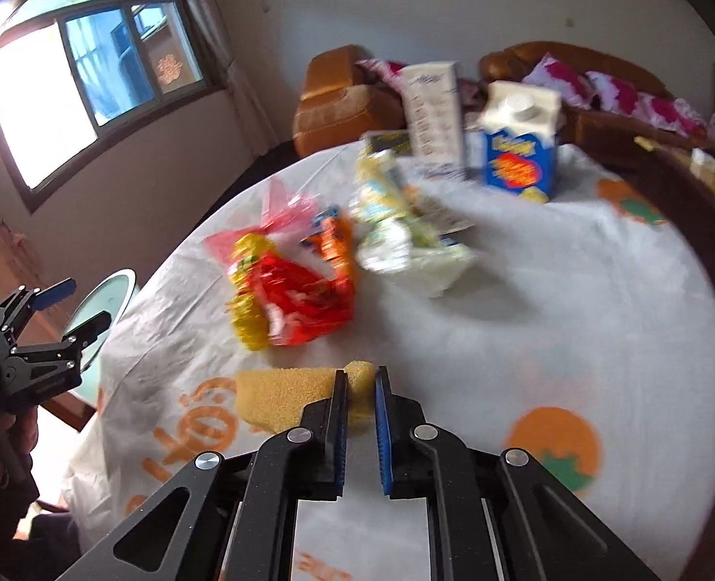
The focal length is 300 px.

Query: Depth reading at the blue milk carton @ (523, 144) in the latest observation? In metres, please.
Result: 0.225
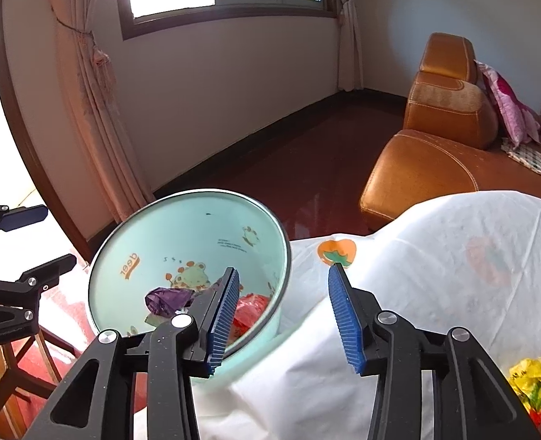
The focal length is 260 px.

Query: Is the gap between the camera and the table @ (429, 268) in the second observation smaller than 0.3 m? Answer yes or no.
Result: Yes
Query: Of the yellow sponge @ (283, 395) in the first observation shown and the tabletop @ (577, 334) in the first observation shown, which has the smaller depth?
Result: yellow sponge
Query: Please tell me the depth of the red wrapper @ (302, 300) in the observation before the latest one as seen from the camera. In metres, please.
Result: 0.172
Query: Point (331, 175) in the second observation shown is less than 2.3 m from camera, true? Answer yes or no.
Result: Yes
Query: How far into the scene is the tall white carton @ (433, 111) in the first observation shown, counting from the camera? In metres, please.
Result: 0.259
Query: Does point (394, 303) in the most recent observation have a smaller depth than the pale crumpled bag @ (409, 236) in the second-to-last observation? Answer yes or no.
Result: Yes
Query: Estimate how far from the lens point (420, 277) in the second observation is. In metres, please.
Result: 0.179
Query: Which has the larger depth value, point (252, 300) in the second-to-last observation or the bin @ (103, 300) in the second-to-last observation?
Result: bin @ (103, 300) in the second-to-last observation
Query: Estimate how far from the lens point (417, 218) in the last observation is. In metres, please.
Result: 0.239
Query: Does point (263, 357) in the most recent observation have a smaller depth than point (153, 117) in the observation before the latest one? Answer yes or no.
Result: Yes
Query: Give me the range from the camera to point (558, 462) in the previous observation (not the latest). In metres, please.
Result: 0.100
